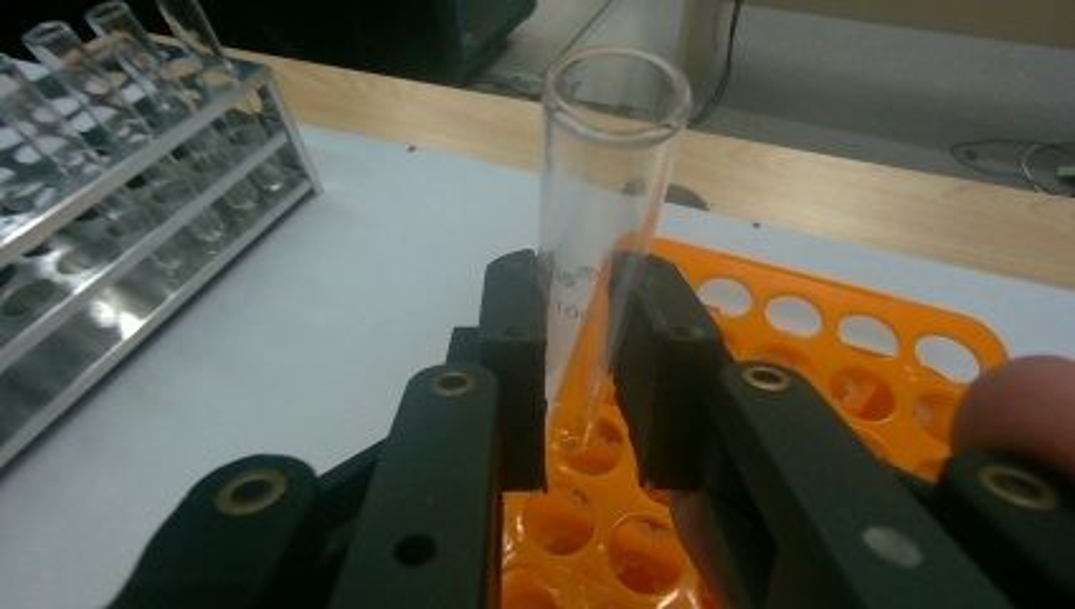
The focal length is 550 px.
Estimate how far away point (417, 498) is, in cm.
5.4
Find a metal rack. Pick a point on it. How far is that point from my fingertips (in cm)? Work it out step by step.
Where the fingertips would meet: at (579, 346), depth: about 11.2 cm
Metal rack: at (100, 272), depth: about 21.6 cm
Forward = object depth - fingertip depth = 21.6 - 11.2 = 10.4 cm
Right of the fingertips: about -18.2 cm
Down from the fingertips: about -2.1 cm
Distance = sqrt(forward^2 + right^2 + down^2) = sqrt(10.4^2 + (-18.2)^2 + (-2.1)^2) = 21.1 cm
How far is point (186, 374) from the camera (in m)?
0.23
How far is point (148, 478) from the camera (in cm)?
20.4
